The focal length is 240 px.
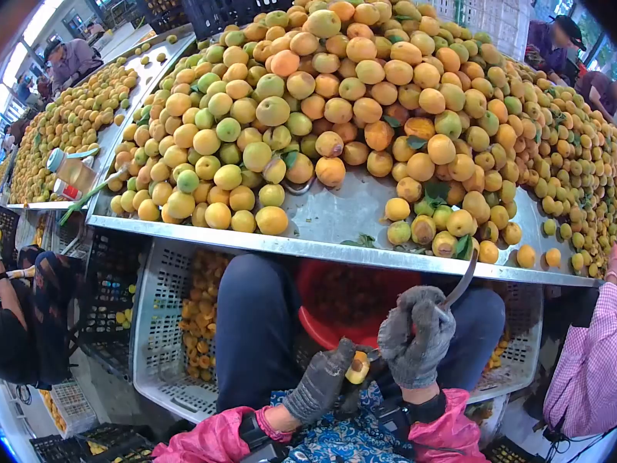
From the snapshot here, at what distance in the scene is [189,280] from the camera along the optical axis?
0.789 m

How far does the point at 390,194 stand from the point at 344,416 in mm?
402

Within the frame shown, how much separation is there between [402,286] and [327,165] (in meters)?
0.516

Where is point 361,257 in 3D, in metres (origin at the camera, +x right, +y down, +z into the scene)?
(0.079, 0.038, 0.343)

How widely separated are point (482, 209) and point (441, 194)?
85mm

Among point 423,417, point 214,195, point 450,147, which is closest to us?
point 423,417

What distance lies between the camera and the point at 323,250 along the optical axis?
0.349m

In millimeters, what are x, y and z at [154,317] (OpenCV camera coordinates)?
(-481, 259, 592)

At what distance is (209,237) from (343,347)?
0.269 m

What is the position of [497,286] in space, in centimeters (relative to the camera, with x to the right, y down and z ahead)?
(70.9, 19.2, 66.7)

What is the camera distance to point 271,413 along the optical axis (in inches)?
9.56

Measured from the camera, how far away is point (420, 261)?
0.333m

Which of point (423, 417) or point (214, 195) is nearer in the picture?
point (423, 417)

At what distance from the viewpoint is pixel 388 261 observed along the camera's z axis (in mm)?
338

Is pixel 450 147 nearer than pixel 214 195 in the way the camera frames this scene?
Yes

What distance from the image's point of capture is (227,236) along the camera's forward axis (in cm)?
37.0

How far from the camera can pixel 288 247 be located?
353mm

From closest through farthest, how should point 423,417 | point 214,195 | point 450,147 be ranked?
point 423,417 → point 450,147 → point 214,195

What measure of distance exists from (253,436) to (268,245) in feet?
0.940

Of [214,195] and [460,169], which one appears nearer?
[460,169]

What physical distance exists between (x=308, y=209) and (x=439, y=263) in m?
0.245

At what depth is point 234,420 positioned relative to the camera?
0.234m

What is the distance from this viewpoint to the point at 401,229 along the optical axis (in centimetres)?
37.0
